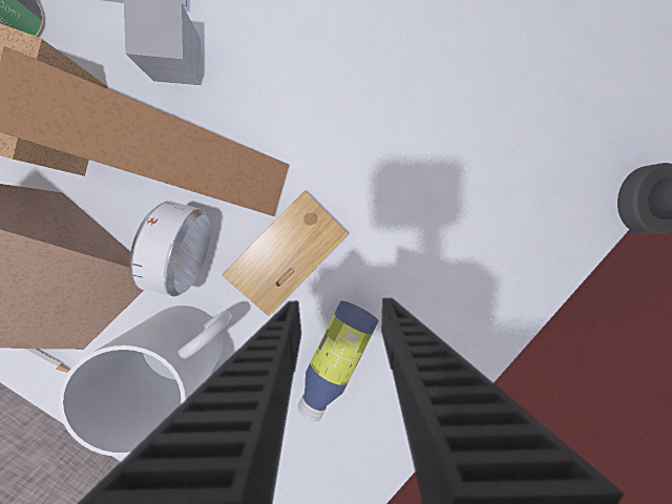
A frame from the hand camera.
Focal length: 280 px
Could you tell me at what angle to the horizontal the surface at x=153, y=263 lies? 10 deg
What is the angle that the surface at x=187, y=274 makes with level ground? 90 deg
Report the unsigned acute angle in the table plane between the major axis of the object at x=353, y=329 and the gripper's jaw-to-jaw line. 62 deg
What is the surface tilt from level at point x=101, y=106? 21 deg
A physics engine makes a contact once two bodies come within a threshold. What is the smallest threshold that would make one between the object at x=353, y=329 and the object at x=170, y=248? 147 mm
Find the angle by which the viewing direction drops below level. 81 deg
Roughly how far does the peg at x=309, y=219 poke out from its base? 7 mm
